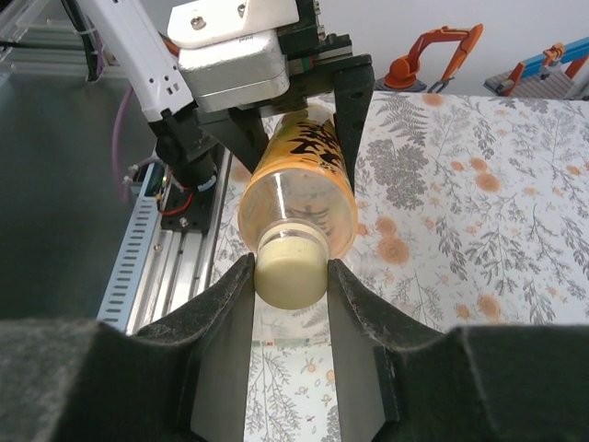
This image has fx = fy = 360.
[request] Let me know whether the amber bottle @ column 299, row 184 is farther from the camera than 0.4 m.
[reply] No.
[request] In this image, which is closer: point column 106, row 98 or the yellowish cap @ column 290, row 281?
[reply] The yellowish cap @ column 290, row 281.
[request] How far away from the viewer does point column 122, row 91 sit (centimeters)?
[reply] 70.5 cm.
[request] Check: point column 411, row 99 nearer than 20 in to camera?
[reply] No.
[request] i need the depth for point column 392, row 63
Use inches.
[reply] 29.6 in.
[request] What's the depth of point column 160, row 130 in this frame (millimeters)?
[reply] 454 mm.
